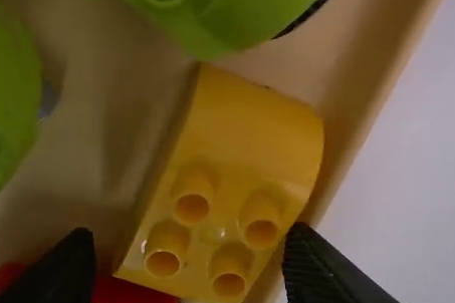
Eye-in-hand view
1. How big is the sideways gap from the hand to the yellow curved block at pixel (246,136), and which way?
Right: 1.1 cm.
